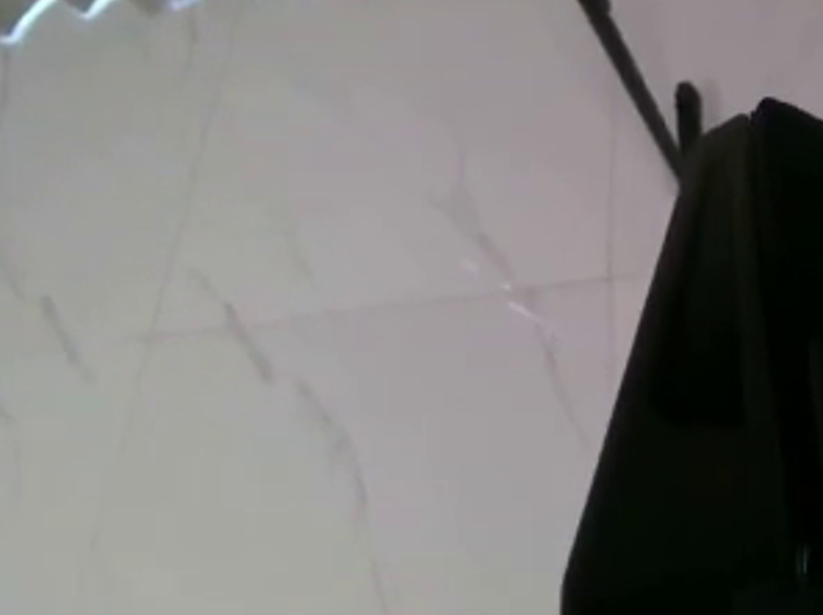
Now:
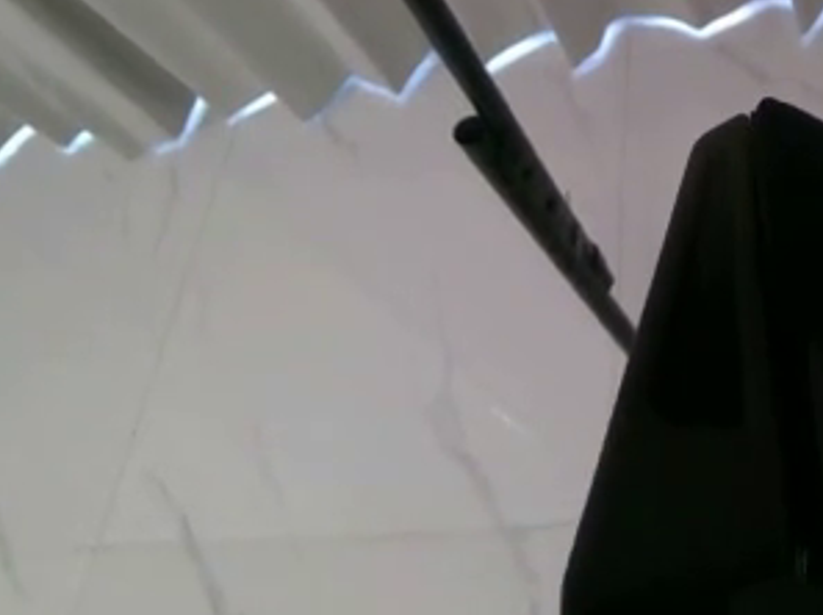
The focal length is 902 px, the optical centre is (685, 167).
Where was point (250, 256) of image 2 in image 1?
[271, 88]
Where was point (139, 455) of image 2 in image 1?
[183, 260]
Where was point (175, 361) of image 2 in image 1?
[209, 181]
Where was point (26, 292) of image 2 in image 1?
[62, 135]
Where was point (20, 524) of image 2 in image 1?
[79, 325]
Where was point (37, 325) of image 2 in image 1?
[75, 162]
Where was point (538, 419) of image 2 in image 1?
[547, 201]
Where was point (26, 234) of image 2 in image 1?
[56, 86]
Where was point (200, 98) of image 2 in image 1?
out of view
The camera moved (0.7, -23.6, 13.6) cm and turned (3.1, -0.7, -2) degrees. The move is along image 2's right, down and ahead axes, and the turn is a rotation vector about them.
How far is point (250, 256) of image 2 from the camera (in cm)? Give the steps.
In image 1: (271, 88)
Lens distortion: small
Corrected for the turn = (271, 88) rotated by (-3.1, 0.7, 2) degrees = (288, 123)
Parallax in y = 123 - 256 = -133 px
Pixels from centre = 123 - 167 = -44 px
Depth = (focal length · move down - pixels from centre · move ahead) / parallax = (902 · (-23.6) - (-44) · 13.6) / (-133) = (-21287.2 - (-598.4)) / (-133) = -20688.8 / (-133) = 155.6 cm
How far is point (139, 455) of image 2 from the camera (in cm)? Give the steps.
In image 1: (183, 260)
Lens distortion: small
Corrected for the turn = (183, 260) rotated by (-3.1, 0.7, 2) degrees = (190, 291)
Parallax in y = 291 - 455 = -164 px
Pixels from centre = 291 - 167 = 124 px
Depth = (focal length · move down - pixels from centre · move ahead) / parallax = (902 · (-23.6) - 124 · 13.6) / (-164) = (-21287.2 - 1686.4) / (-164) = -22973.6 / (-164) = 140.1 cm
